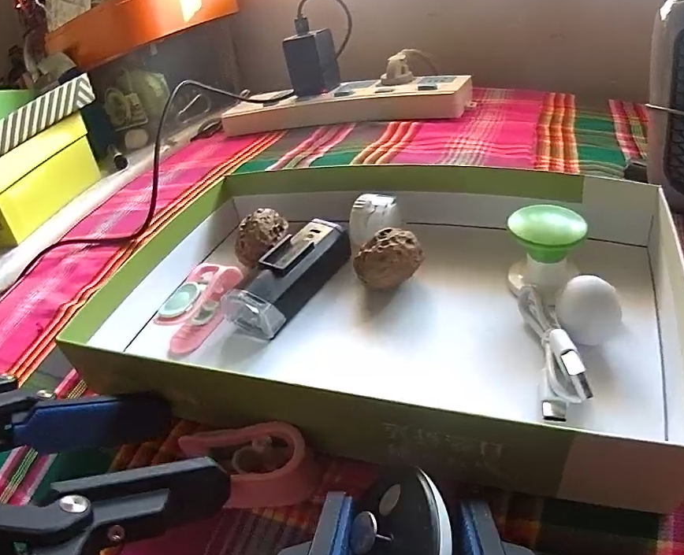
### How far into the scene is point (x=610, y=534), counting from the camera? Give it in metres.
0.106 m.

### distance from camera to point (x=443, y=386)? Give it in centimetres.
16.4 cm.

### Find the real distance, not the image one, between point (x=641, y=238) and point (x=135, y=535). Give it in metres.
0.237 m.

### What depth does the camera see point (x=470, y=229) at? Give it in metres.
0.240 m.

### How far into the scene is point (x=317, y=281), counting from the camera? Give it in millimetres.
222 mm.

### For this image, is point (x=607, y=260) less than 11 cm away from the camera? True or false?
False.

